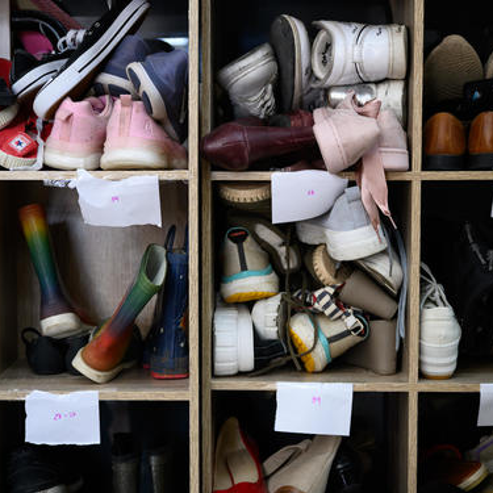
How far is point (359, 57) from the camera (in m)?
1.33
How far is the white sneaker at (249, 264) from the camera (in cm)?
140.0
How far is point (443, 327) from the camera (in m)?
1.30
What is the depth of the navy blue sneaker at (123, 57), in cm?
135.2
